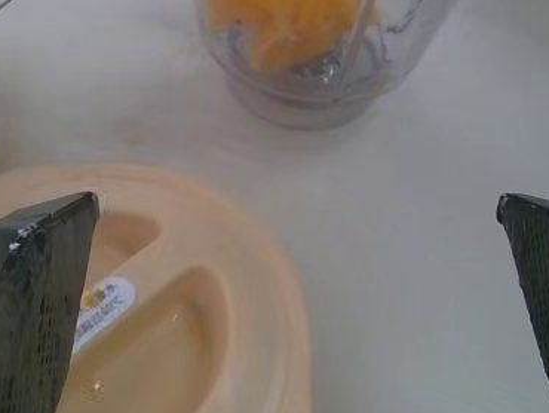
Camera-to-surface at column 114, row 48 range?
about 26.6 centimeters
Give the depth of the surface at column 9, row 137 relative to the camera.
about 22.3 centimeters
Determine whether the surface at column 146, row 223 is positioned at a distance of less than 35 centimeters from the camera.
yes
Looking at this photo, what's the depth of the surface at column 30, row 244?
about 7.0 centimeters
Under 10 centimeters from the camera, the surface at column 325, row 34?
no
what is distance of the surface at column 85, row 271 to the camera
about 9.2 centimeters
